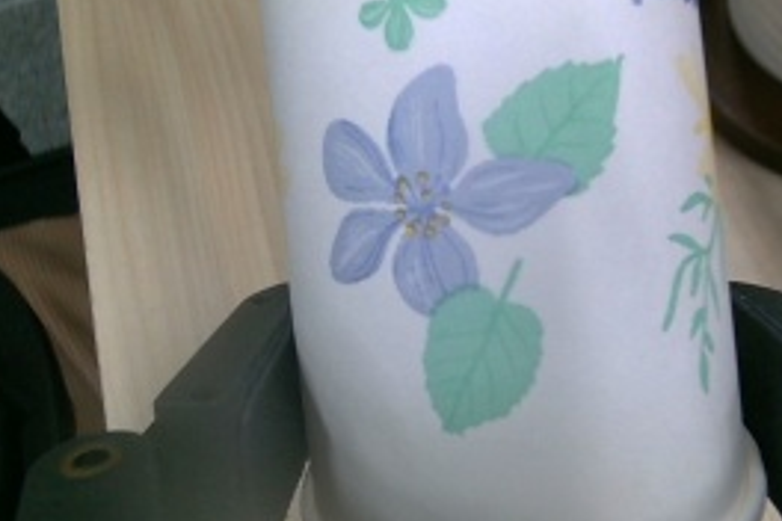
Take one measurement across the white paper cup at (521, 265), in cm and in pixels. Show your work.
Physical size ≈ 4.3 cm
Endpoints: (291, 285), (722, 248)
Size in the image = √((722 - 291)² + (285 - 248)²) = 433 px
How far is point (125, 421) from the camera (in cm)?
17.8
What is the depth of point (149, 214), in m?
0.202
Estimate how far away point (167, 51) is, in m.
0.224
